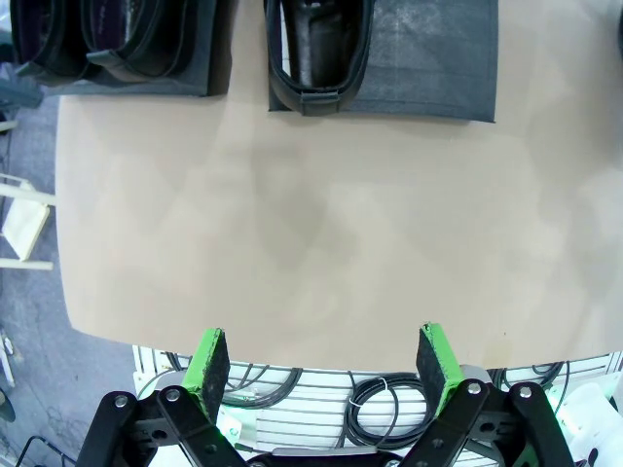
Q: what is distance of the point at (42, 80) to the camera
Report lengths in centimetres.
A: Roughly 22.4 cm from the viewpoint.
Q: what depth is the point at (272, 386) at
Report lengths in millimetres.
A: Approximately 570 mm.
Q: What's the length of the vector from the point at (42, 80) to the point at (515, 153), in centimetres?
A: Roughly 49.2 cm.
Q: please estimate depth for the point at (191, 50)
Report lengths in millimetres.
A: It's about 275 mm away.
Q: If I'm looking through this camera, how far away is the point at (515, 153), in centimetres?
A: Close to 35.0 cm.
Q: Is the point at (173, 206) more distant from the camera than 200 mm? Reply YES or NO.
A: YES
